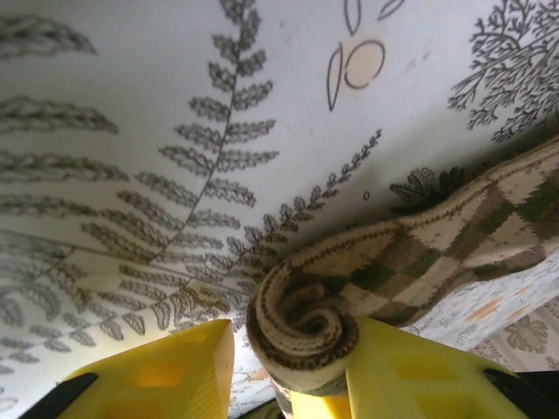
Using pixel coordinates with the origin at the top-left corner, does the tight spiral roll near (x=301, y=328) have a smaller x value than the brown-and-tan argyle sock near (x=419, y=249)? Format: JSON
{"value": "yes"}
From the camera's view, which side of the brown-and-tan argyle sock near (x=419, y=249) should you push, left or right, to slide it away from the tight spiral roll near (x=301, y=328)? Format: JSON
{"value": "left"}
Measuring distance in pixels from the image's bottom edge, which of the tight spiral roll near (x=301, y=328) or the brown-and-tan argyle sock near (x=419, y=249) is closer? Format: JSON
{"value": "the tight spiral roll"}
